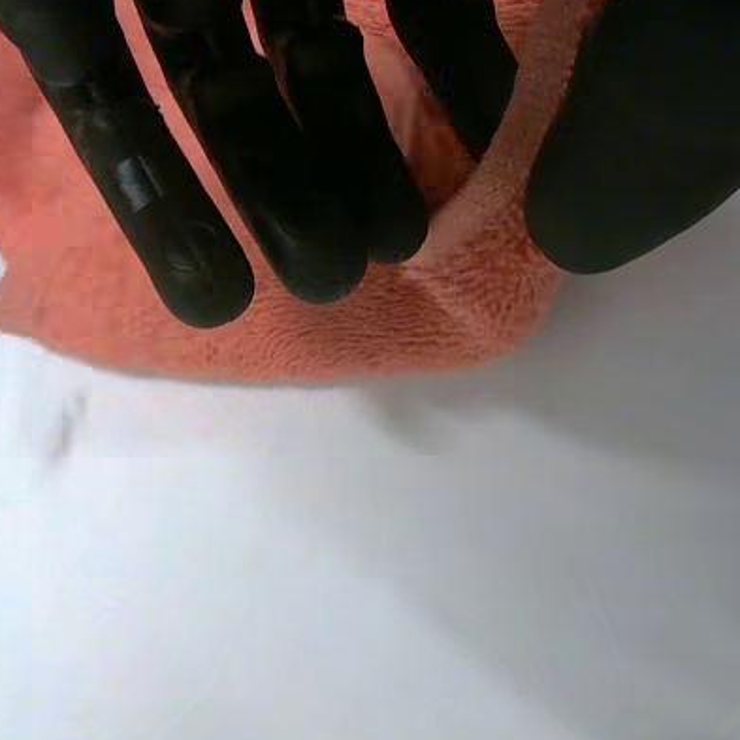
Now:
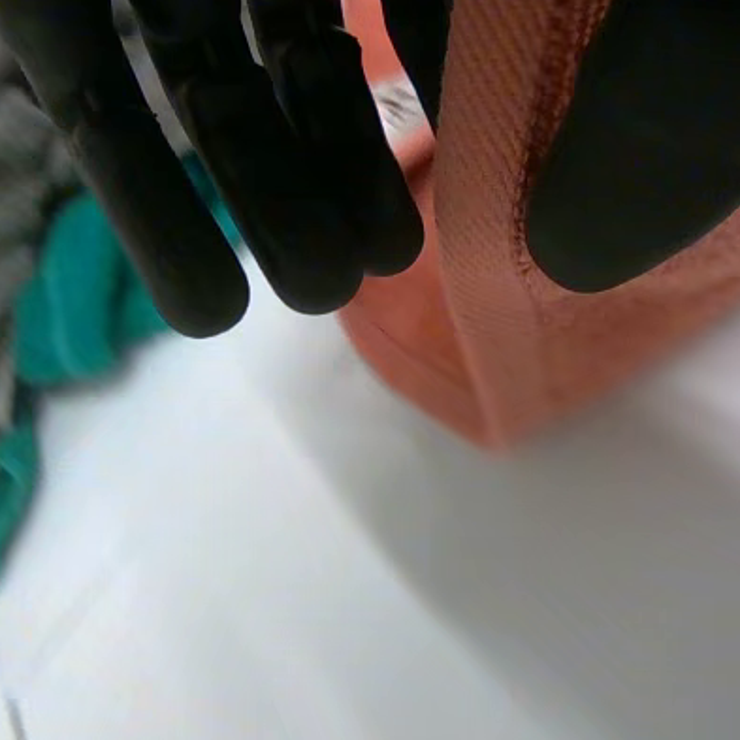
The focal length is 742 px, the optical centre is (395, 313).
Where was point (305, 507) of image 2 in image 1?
[55, 608]
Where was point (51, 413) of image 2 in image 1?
out of view
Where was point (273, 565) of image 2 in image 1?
[41, 673]
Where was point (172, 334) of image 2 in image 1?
out of view
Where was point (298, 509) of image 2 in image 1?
[49, 611]
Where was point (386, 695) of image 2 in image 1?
out of view
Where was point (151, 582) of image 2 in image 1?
out of view
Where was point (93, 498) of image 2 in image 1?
out of view
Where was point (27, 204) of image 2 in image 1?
out of view
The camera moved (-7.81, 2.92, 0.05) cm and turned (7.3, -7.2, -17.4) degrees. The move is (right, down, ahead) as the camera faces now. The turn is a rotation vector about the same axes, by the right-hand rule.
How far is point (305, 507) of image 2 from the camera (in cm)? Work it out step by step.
Same point in image 1: (55, 608)
Lens distortion: small
Corrected for the turn = (55, 608) rotated by (-7.3, 7.2, 17.4) degrees = (63, 598)
Disparity in x = 63 − 305 = -242 px
Pixels from centre = 63 − 395 = -332 px
Depth = (focal length × move right − pixels from centre × move ahead) / disparity = (742 × (-7.81) − (-332) × 0.05) / (-242) = (-5795.02 − (-16.6)) / (-242) = -5778.42 / (-242) = 23.9 cm
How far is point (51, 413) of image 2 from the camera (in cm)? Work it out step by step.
Same point in image 1: out of view, so can't triangulate
Estimated depth ≈ 34.7 cm
